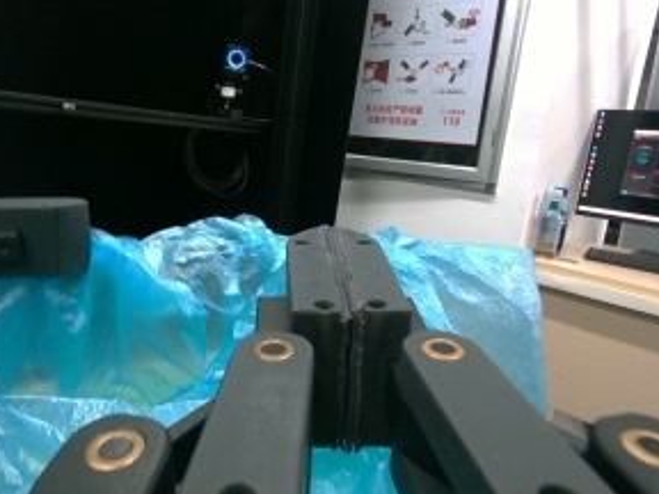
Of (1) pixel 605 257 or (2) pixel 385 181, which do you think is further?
(2) pixel 385 181

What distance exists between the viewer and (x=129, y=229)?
56.24 inches

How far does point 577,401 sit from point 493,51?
40.12 inches

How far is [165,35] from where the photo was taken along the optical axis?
4.476 ft

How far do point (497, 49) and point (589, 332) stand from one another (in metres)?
0.83

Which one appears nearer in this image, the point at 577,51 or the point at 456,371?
the point at 456,371

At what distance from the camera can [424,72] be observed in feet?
5.25

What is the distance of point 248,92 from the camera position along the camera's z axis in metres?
1.57

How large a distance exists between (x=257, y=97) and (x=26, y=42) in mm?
694

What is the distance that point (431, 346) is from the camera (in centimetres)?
7.9

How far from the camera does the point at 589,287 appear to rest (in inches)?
53.99

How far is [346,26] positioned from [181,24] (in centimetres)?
49.1

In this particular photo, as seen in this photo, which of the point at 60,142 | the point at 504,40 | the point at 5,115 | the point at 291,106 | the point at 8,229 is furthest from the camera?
the point at 291,106

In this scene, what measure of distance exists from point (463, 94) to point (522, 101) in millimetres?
174

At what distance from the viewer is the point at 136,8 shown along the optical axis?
4.218 ft

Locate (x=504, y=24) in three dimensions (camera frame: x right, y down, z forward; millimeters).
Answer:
(493, -635, 1442)

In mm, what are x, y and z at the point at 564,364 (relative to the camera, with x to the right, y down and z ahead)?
(654, 331, 1460)

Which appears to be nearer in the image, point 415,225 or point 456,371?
point 456,371

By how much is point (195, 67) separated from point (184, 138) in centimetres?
21.4

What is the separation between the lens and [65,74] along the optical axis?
3.895ft

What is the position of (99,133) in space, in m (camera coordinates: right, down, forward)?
(-0.624, -0.307, 1.290)

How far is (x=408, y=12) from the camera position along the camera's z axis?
160.9 cm

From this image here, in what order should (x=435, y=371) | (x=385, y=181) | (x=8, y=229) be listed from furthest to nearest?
(x=385, y=181) > (x=8, y=229) > (x=435, y=371)
